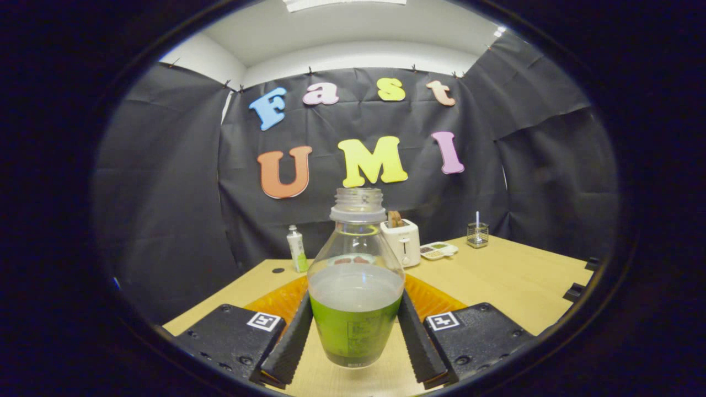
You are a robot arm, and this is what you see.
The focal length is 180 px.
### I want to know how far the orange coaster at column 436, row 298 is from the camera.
Around 9.1 cm.

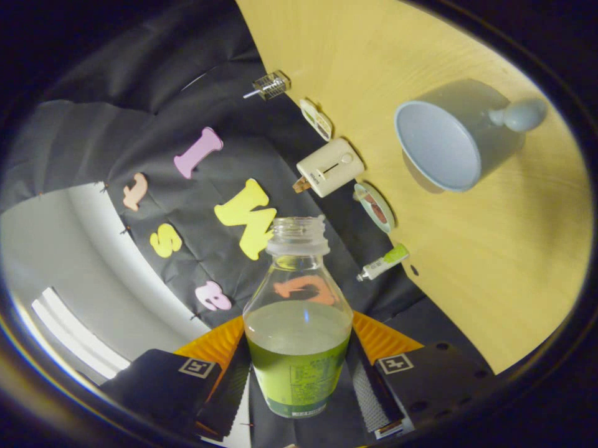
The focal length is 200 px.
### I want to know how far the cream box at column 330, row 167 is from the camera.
Around 46.4 cm.

